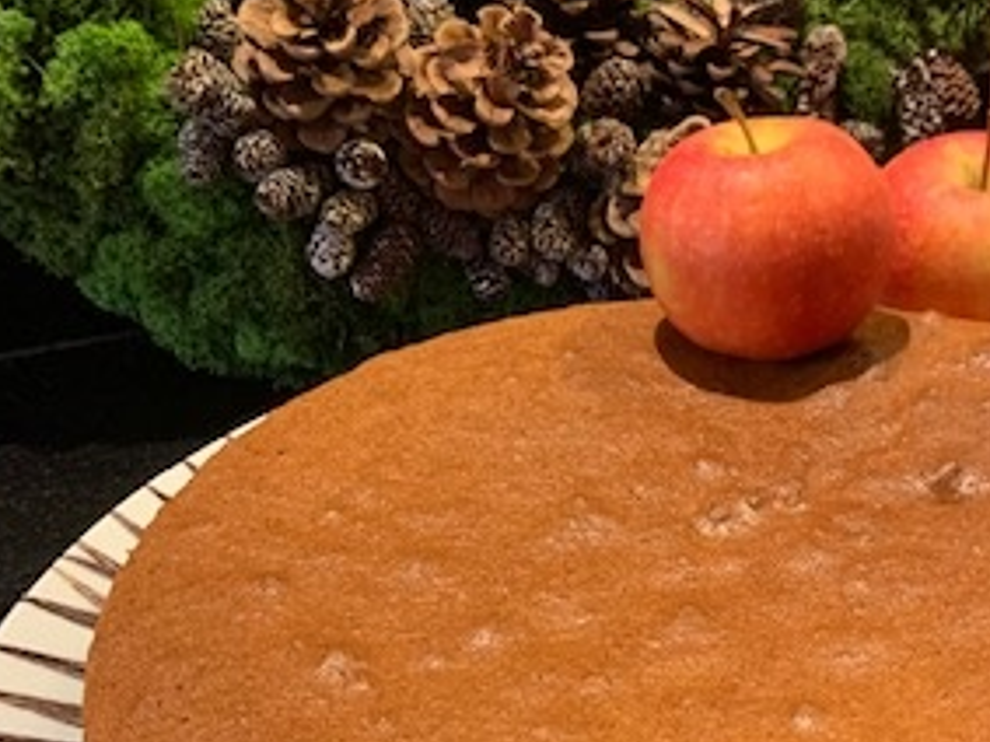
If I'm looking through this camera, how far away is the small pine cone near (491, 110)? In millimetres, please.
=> 696 millimetres
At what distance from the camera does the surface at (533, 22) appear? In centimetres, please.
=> 70.9 centimetres
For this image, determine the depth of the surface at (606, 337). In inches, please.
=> 25.9 inches
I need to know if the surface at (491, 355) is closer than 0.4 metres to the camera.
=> No
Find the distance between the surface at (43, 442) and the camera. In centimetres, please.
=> 74.7 centimetres
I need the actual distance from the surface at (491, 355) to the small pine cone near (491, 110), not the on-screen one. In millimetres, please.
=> 79 millimetres
